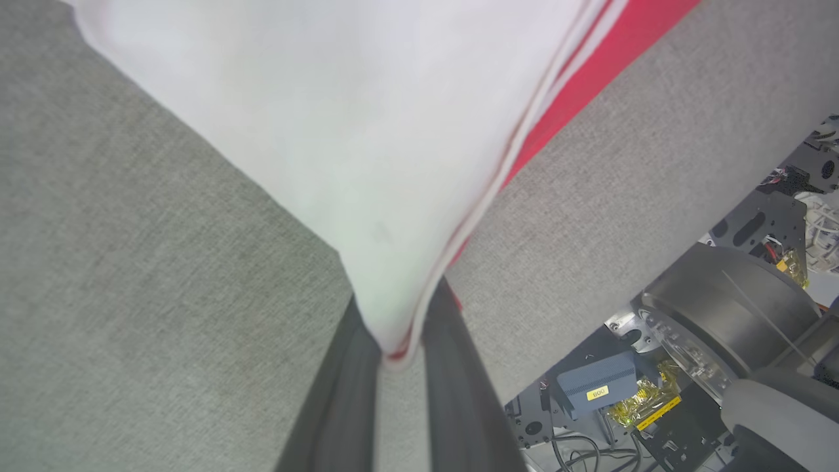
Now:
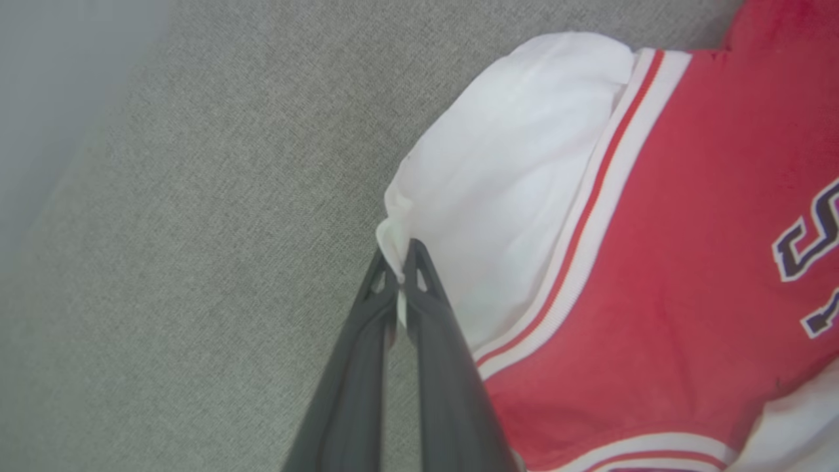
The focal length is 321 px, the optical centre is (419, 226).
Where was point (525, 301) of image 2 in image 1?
out of view
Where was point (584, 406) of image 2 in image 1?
out of view
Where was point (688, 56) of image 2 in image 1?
out of view
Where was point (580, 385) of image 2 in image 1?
out of view
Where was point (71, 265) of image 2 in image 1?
out of view
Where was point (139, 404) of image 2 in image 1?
out of view
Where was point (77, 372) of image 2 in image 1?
out of view
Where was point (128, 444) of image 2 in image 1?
out of view
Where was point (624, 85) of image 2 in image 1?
out of view
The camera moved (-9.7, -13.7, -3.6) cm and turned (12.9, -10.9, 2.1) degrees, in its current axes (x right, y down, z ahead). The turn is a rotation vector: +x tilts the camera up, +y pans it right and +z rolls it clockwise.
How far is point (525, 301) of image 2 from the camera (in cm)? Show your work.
In image 1: out of view, so can't triangulate
Depth ~ 14.5 cm
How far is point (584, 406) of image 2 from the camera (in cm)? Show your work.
In image 1: out of view, so can't triangulate
Depth ~ 14.6 cm
